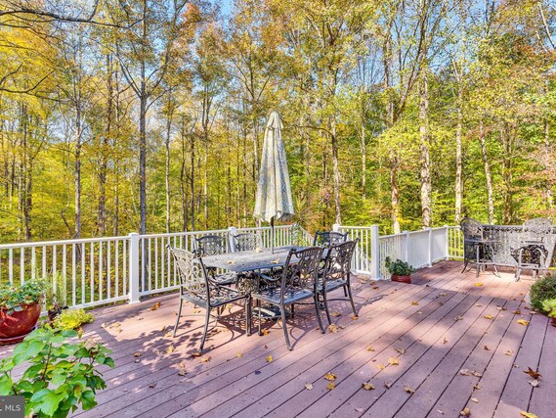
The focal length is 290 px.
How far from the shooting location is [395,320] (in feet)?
11.5

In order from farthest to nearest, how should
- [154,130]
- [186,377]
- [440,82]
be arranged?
[154,130]
[440,82]
[186,377]

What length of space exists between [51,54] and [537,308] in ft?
34.0

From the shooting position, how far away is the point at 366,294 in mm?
4634

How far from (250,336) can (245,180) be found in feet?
34.7

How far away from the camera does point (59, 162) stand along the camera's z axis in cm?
944

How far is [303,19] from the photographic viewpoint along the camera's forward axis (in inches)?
335

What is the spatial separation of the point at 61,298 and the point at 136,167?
7828 millimetres

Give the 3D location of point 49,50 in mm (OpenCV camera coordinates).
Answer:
(-5288, -3656, 6535)

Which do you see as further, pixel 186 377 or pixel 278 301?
pixel 278 301

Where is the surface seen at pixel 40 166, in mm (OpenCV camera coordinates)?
(-7821, -1382, 9300)

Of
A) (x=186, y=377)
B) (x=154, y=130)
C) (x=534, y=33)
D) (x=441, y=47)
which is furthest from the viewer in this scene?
(x=154, y=130)

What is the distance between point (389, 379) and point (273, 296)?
1260 mm

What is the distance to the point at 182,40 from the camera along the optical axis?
26.4 feet

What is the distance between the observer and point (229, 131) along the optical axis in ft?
44.7

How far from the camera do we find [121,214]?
12717 millimetres

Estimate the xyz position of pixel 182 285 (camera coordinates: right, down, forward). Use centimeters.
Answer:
(-104, 82, 310)

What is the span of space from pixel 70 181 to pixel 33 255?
8.67 meters

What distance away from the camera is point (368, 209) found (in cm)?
1125

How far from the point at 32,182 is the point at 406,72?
12.0 meters

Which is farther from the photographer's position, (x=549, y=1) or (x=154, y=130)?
(x=154, y=130)

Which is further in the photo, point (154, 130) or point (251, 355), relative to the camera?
point (154, 130)

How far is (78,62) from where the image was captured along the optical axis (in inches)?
296
